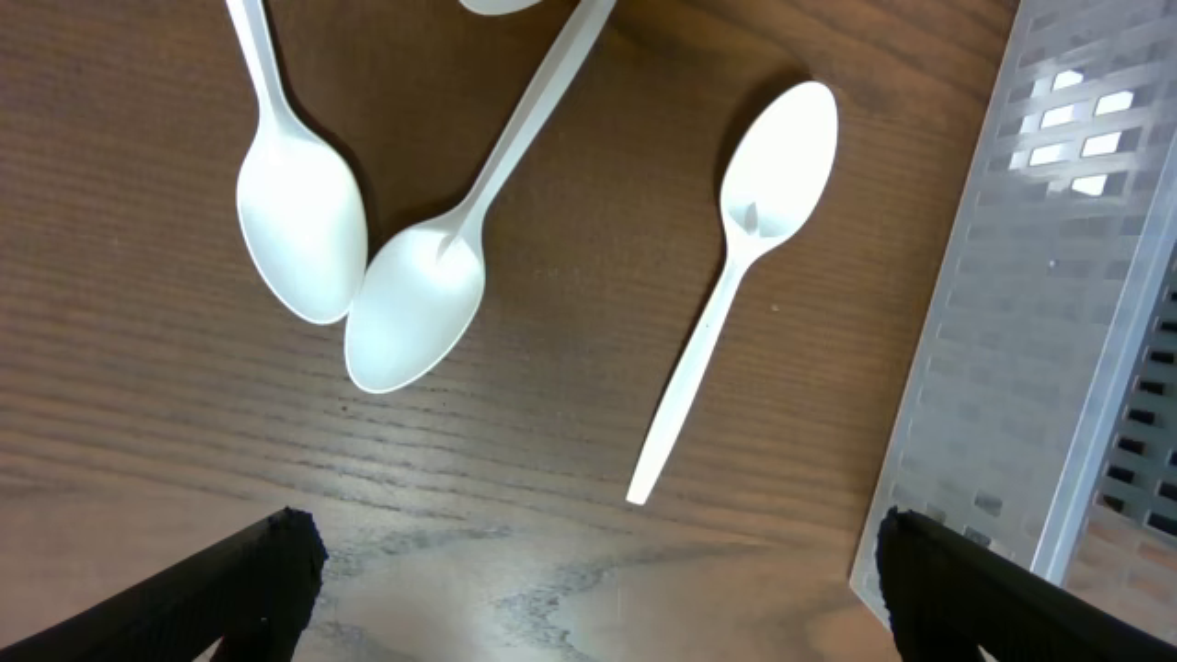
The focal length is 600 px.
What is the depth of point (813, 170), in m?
0.220
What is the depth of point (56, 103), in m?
0.179
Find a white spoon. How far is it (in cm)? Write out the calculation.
Location: (782, 162)
Edge pixels: (647, 433), (822, 85)
Size in pixels = √((822 - 647)² + (433 - 85)²) = 390 px
Physical size ≈ 14.3 cm
Depth = focal length · physical size / size in pixels = 600 · 14.3 / 390 = 22.0 cm
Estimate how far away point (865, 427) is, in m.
0.254
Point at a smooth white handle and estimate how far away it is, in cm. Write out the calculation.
Location: (696, 355)
Edge pixels: (634, 503), (735, 258)
Size in pixels = √((735 - 634)² + (503 - 258)²) = 265 px
Physical size ≈ 10.3 cm
Depth = focal length · physical size / size in pixels = 600 · 10.3 / 265 = 23.3 cm
